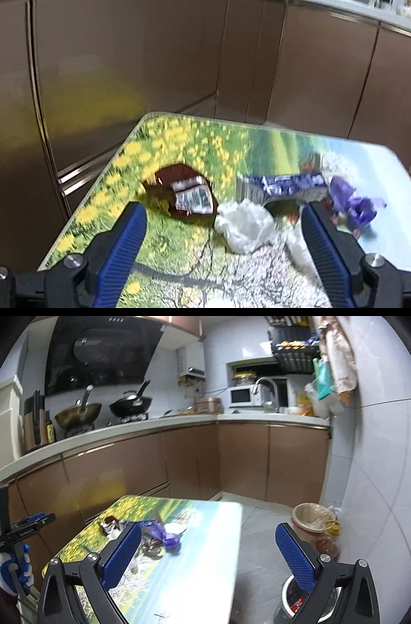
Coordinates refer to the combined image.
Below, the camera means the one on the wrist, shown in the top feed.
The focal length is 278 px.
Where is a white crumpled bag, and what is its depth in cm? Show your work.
Pixel: (246, 226)
Edge pixels: (222, 236), (267, 210)
Apparent size = √((267 − 222)² + (236 − 210)²) = 52 px
True size ≈ 6.1 cm
Depth = focal length × true size ÷ apparent size = 278 × 6.1 ÷ 52 = 32.6 cm
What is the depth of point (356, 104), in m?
1.22
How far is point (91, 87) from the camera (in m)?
0.43
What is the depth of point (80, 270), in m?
0.07
